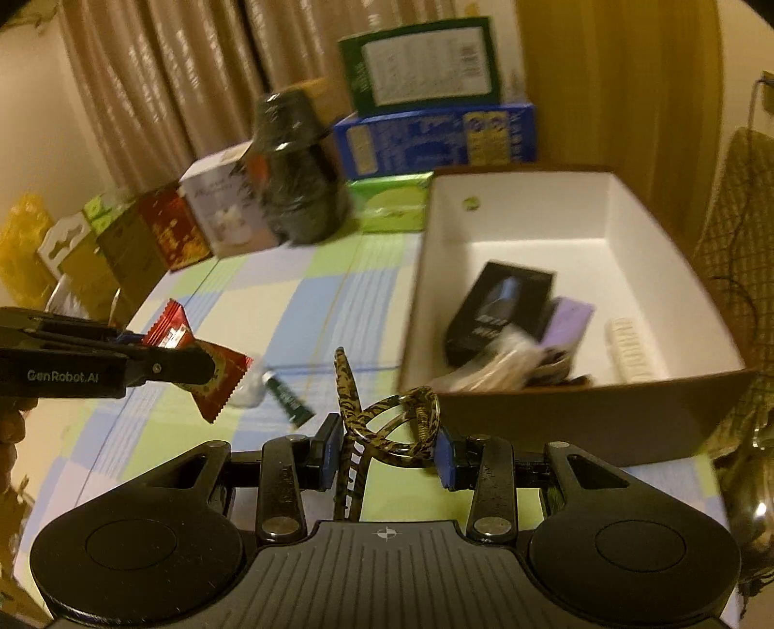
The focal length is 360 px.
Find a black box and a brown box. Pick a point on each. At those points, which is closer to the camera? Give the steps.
Black box: at (506, 293), depth ≈ 33.9 cm
Brown box: at (576, 223), depth ≈ 43.3 cm
Depths: 33.9 < 43.3
Closer to the camera: black box
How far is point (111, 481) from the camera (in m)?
0.317
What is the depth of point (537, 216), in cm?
43.8
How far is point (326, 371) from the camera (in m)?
0.384
